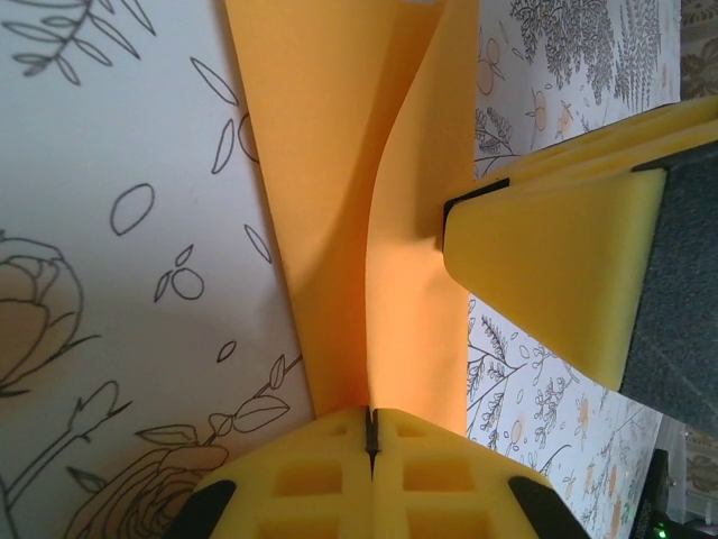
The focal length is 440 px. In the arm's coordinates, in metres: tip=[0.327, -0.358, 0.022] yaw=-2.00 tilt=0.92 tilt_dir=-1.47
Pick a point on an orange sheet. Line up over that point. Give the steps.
Orange sheet: at (360, 87)
Spot straight below the gripper: (349, 423)
Error right in the image: about -0.001 m
Error up in the image: about 0.072 m
Image right, in the arm's axes = (cos(yaw), sin(yaw)) = (cos(-2.00), sin(-2.00)) = (-0.416, -0.909)
Image up, in the arm's axes = (-sin(yaw), cos(yaw)) = (0.909, -0.416)
Move = error right * image right + error up * image up = -0.001 * (-0.416, -0.909) + 0.072 * (0.909, -0.416) = (0.066, -0.029) m
Target = tip + move = (0.327, -0.358) + (0.066, -0.029) = (0.393, -0.387) m
Length of the move = sqrt(0.066^2 + (-0.029)^2) = 0.072 m
Lined up already (within 0.02 m)? 0.072 >= 0.02, so no
